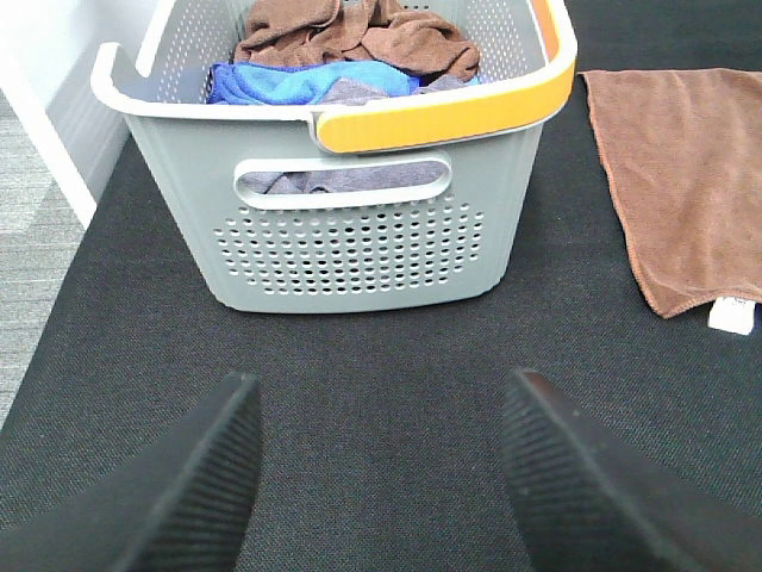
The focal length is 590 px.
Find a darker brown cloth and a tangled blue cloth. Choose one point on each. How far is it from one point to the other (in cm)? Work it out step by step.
Darker brown cloth: pixel (289, 32), depth ≈ 58.2 cm
Tangled blue cloth: pixel (242, 84), depth ≈ 51.8 cm
Offset across the image ≈ 7.6 cm
Depth offset = 58.2 - 51.8 = 6.4 cm
Distance = √(offset across the image² + depth offset²) = √(7.6² + 6.4²) = 9.9 cm
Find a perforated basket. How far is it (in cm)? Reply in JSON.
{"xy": [430, 243], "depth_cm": 38.7}
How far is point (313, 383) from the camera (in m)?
0.403
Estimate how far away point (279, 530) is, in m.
0.341
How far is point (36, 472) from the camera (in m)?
0.369
